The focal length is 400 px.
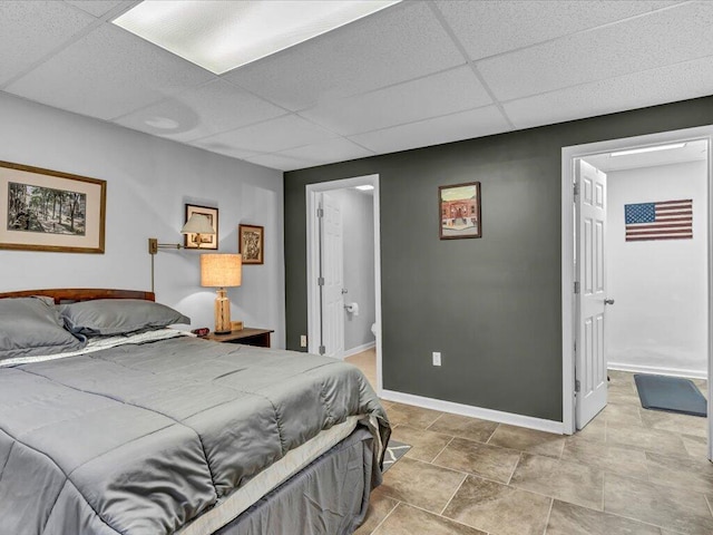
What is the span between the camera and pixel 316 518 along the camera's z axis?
5.75ft

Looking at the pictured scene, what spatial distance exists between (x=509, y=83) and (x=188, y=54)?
1799 millimetres

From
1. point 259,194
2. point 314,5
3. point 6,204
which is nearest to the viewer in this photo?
point 314,5

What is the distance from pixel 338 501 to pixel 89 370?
4.38ft

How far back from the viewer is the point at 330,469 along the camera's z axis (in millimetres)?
1862

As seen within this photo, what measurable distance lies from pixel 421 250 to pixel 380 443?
6.14 ft

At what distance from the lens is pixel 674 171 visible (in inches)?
179

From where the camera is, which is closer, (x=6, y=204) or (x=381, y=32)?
(x=381, y=32)

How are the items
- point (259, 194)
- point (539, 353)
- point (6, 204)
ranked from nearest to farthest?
point (6, 204)
point (539, 353)
point (259, 194)

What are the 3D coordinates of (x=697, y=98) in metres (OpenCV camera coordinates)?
(2.21, -1.09, 2.59)

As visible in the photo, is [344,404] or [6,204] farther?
[6,204]

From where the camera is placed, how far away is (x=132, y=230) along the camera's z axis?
311 cm

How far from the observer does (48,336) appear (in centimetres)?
219

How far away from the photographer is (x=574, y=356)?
3.07 m

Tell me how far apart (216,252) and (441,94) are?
96.0 inches

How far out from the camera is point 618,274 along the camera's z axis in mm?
4887

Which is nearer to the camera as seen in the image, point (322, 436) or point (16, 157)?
point (322, 436)

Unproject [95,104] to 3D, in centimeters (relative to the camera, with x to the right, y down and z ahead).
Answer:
(-171, -107, 262)

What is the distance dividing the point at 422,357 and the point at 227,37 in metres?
2.91

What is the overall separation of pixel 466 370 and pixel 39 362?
2.97 metres

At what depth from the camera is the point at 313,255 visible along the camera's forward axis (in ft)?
14.5

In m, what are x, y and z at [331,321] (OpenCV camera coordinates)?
(-0.29, 0.63, 4.65)

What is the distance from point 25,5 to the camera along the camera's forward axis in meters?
1.64
